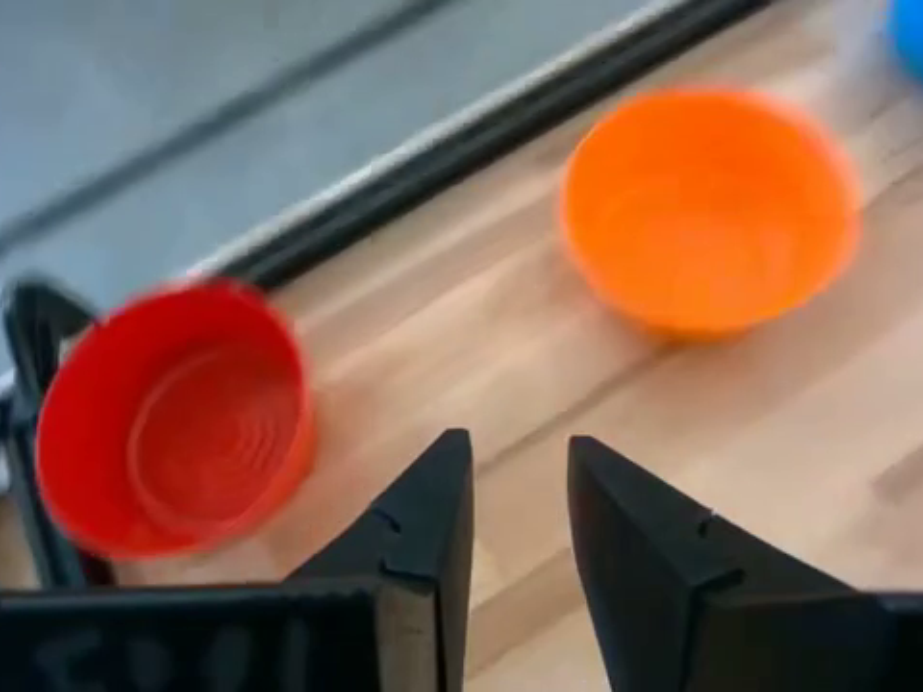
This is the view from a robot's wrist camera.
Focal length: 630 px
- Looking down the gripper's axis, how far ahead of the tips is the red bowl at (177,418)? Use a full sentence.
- The forward offset of the red bowl at (177,418) from the gripper's fingertips along the gripper's pointing direction is 17.6 cm.
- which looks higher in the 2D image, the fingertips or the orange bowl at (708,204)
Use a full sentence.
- The orange bowl at (708,204) is higher in the 2D image.
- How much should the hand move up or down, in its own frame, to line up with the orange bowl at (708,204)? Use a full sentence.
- In the gripper frame, the orange bowl at (708,204)'s up/down displacement from the approach line is 1.9 cm up.
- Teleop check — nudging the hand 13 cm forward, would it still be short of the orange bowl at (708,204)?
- Yes
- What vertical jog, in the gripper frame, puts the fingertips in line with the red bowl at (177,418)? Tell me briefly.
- Move the gripper 7.8 cm down.
